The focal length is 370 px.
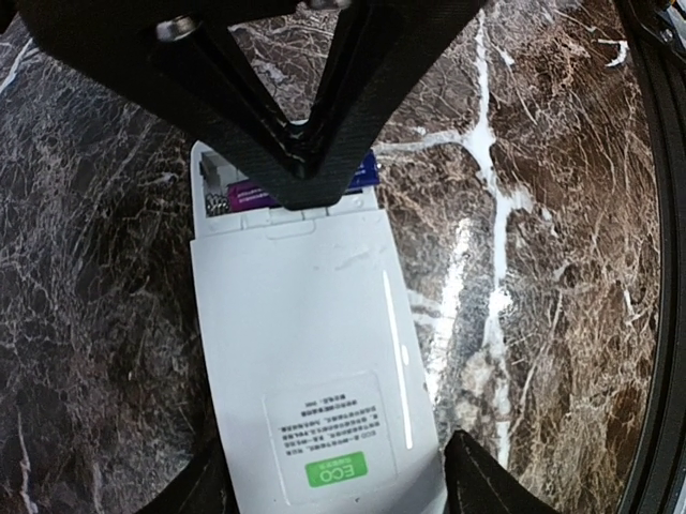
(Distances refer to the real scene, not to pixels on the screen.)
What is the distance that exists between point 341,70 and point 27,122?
5.40 inches

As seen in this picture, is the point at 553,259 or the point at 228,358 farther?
the point at 553,259

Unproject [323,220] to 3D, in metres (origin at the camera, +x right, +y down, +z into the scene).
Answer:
(-0.003, -0.010, 0.097)

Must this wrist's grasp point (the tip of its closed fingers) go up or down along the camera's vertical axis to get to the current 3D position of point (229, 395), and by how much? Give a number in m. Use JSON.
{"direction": "up", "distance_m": 0.020}

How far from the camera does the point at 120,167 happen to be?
0.111m

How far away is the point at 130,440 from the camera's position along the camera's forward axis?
0.093 meters

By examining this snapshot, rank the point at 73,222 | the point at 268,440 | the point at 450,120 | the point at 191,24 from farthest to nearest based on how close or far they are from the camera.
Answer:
the point at 450,120 → the point at 73,222 → the point at 268,440 → the point at 191,24

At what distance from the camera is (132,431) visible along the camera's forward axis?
9.3 cm

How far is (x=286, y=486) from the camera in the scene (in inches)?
3.11

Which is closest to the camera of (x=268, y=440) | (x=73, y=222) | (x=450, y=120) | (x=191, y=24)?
(x=191, y=24)

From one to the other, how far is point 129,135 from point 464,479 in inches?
5.90

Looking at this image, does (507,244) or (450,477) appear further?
(507,244)

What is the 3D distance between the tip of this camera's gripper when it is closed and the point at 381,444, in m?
0.015

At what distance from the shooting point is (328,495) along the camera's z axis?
0.259ft

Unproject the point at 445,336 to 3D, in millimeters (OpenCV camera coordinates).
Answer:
(35, 25, 111)

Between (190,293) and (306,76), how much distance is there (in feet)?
0.288

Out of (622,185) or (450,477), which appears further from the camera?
(622,185)

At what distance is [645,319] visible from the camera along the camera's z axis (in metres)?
0.122

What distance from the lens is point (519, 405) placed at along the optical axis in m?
0.108

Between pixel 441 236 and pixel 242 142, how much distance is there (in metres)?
0.074

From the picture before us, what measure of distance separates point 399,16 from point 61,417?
140 millimetres

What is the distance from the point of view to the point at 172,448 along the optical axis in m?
0.094

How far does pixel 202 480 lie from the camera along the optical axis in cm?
6.8

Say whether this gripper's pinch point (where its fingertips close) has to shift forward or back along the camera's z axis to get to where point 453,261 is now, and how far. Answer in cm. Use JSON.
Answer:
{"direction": "forward", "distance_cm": 2.4}

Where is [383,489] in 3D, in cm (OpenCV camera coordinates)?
(1.3, 5.9, 8.1)

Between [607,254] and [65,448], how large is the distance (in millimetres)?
217

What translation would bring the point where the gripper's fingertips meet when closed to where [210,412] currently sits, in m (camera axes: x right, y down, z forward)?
(-0.039, -0.008, 0.006)
